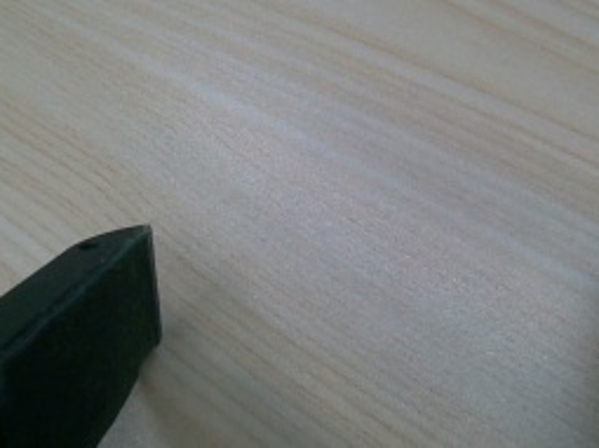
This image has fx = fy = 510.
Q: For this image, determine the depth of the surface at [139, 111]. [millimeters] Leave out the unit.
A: 125
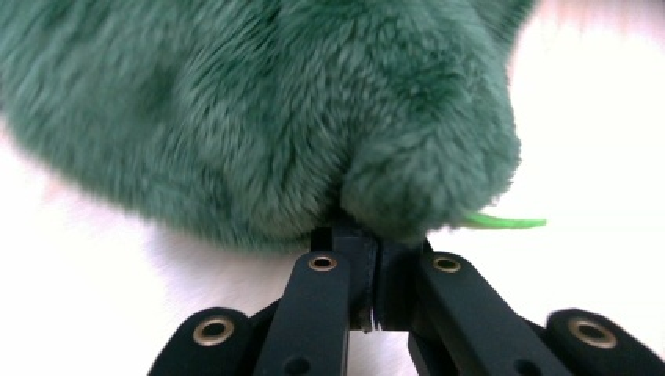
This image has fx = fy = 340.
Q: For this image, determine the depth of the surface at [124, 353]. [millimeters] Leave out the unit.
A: 93
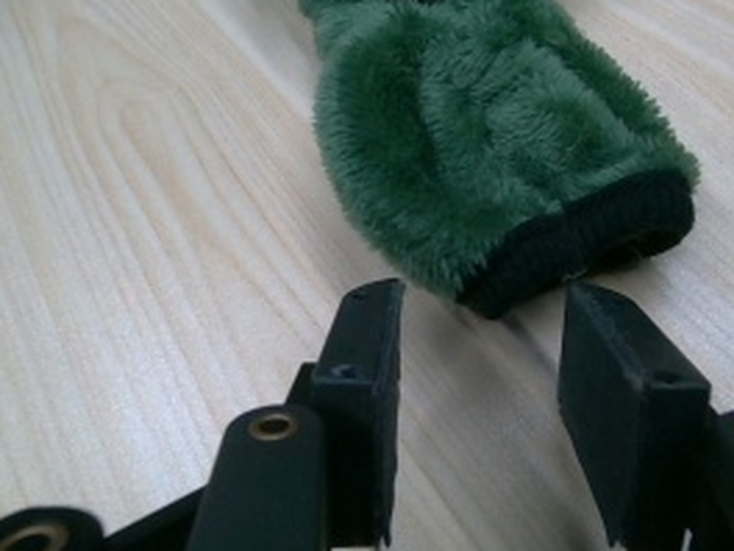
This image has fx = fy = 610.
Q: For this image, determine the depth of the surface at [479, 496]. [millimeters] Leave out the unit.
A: 108
